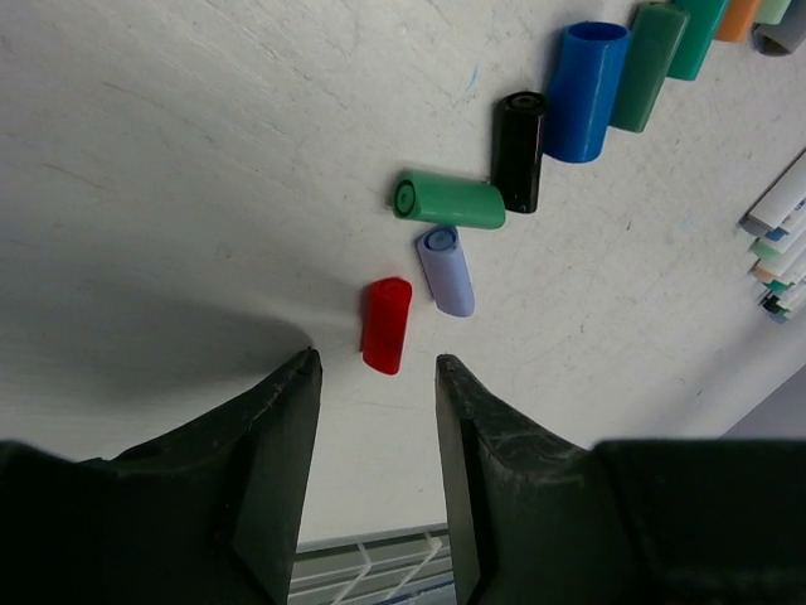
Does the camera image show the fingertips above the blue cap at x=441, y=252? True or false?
false

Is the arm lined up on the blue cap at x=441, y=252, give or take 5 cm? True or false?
true

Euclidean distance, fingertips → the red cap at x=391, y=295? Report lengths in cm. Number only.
2.2

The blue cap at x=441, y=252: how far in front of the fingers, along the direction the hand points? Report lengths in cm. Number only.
1.6

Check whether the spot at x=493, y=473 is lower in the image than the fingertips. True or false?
true

